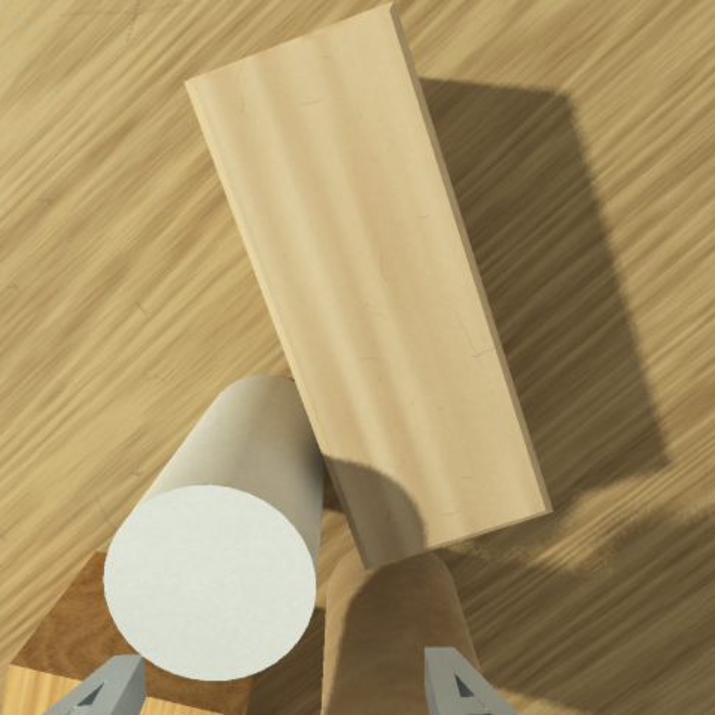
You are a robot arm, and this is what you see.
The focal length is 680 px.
### How much distance separates the camera from the cylinder at <225, 539> in centimeters? Return JSON.
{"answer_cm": 8.6}

### Check the wrist cam and decide if the hand goes up or down to aim at the block at <373, 285>. Return JSON.
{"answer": "up"}

### Is the spot at pixel <589, 323> less than 20 cm from the gripper's fingertips? Return JSON.
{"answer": true}

### Please say if the block at <373, 285> is on the left or right of the tool. Return JSON.
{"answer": "right"}

